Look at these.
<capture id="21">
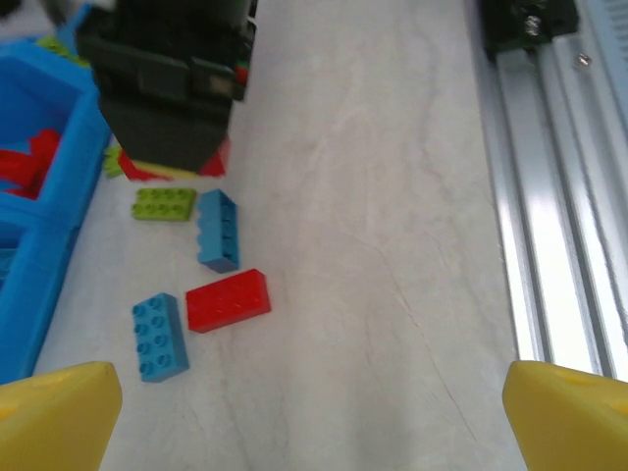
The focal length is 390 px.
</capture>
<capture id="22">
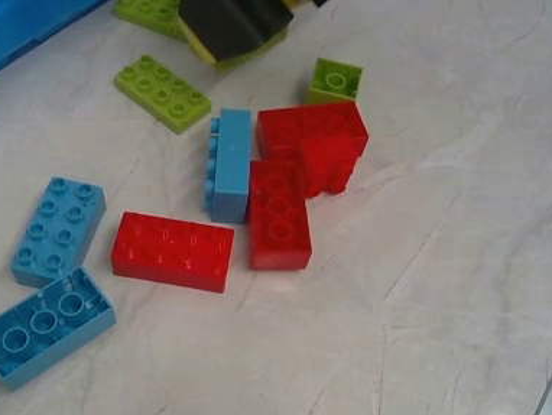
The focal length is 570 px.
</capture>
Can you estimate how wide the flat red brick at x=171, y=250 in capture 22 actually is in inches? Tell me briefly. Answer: About 1.4 inches, judging by the image.
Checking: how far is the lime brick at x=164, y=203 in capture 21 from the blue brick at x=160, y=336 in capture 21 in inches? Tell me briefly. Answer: About 5.0 inches, straight-line.
